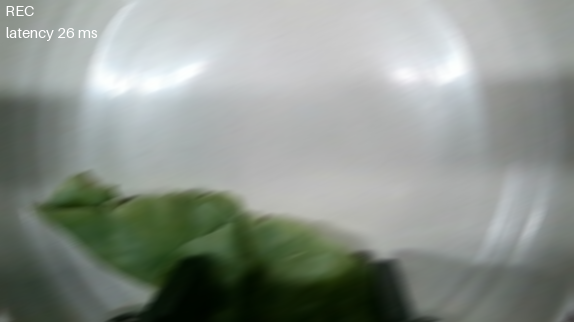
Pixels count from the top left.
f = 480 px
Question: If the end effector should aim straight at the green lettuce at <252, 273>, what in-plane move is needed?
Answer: left: 1.0 cm, up: 1.4 cm

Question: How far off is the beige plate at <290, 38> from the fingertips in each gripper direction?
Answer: right: 0.1 cm, up: 8.8 cm, forward: 0.2 cm

